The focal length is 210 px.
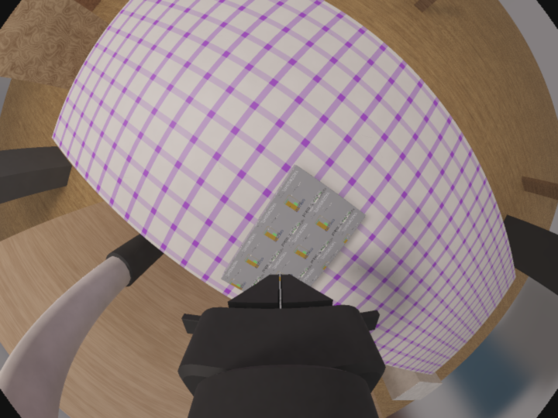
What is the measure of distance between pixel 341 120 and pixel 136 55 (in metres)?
0.436

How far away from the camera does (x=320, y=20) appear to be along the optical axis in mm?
267

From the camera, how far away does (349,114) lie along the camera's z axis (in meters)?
0.315

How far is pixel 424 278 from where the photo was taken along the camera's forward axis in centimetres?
39.9

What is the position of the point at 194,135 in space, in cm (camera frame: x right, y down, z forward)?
(-14.4, -12.7, 31.8)

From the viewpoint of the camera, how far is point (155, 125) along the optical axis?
1.016 ft

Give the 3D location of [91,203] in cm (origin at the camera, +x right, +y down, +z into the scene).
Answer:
(-144.2, -3.9, 112.8)

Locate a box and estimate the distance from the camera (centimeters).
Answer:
(294, 233), 32.9 centimeters

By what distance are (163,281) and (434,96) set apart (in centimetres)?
100.9

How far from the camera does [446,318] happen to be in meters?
0.448

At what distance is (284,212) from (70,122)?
0.572m

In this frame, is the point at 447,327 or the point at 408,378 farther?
the point at 408,378

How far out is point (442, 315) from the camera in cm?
44.2

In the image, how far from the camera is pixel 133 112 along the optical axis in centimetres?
30.0

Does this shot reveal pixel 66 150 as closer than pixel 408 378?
Yes

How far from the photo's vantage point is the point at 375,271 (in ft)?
1.268

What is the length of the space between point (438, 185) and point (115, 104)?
2.296ft
